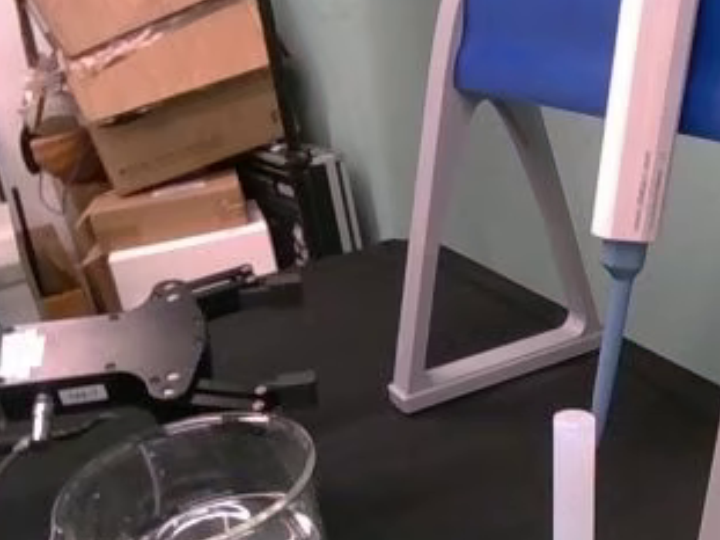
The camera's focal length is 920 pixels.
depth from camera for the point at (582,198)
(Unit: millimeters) about 1111 mm
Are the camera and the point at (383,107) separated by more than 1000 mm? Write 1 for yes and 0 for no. 1
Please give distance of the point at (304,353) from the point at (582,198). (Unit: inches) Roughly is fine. about 21 in
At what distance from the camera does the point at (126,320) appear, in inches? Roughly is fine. about 19 in
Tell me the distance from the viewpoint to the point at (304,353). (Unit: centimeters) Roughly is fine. about 72 cm
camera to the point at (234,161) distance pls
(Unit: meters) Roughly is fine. about 1.98 m
